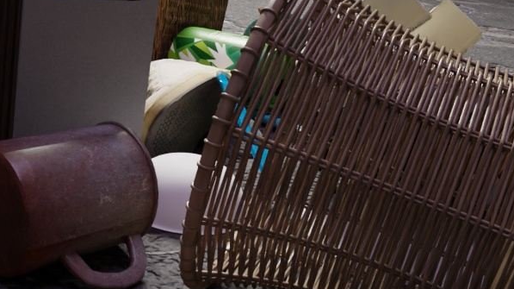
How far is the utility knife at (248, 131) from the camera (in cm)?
71.4
